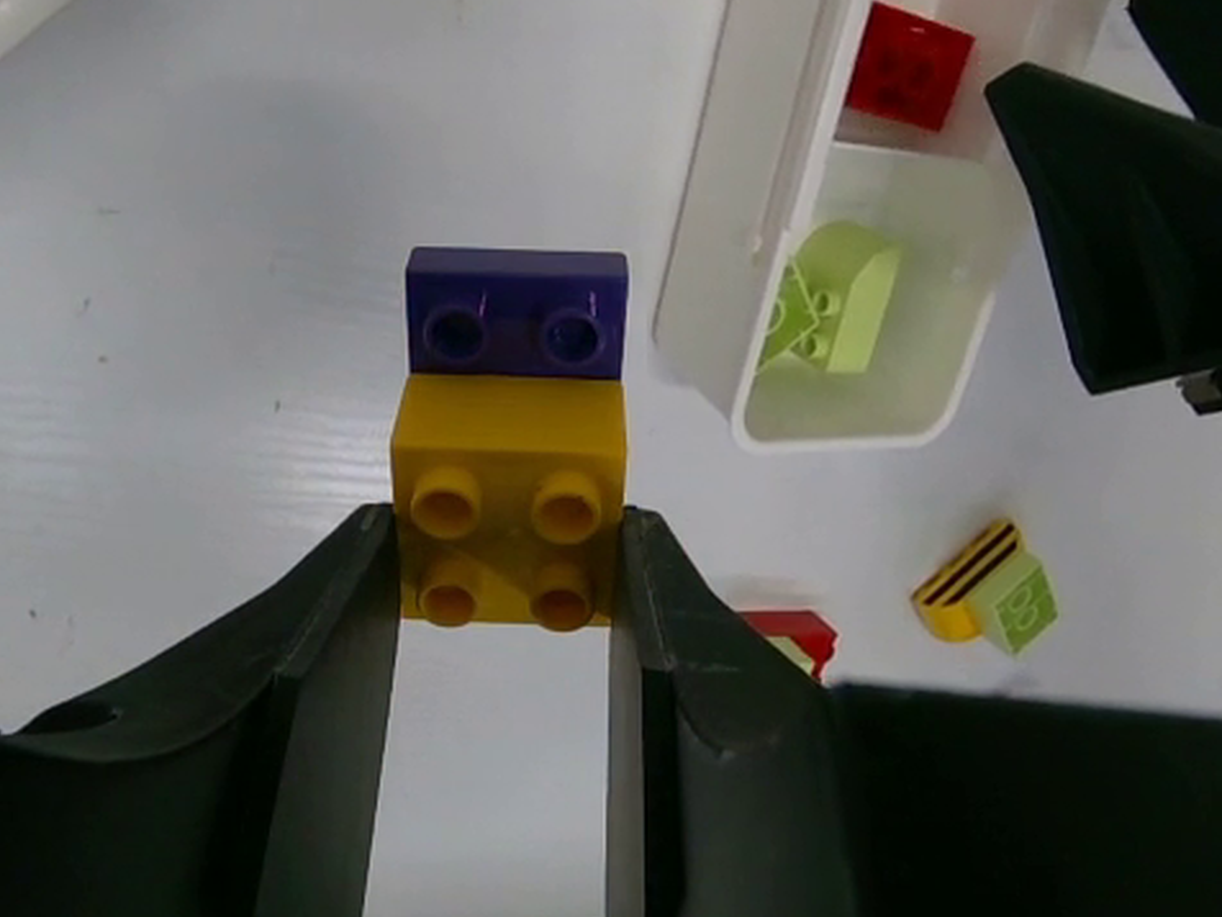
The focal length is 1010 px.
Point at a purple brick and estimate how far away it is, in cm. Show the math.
Pixel: (491, 309)
Edge pixels: (408, 309), (626, 316)
Size in the image = sqrt((626 - 408)^2 + (316 - 309)^2) = 218 px
True size ≈ 3.1 cm
Distance = focal length * true size / size in the image = 1010 * 3.1 / 218 = 14.4 cm
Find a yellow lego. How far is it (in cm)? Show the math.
Pixel: (509, 463)
Edge pixels: (394, 499), (620, 506)
Size in the image = sqrt((620 - 394)^2 + (506 - 499)^2) = 226 px
True size ≈ 3.0 cm
Distance = focal length * true size / size in the image = 1010 * 3.0 / 226 = 13.4 cm
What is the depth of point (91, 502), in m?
0.29
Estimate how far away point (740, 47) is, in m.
0.31
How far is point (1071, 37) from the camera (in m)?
0.31
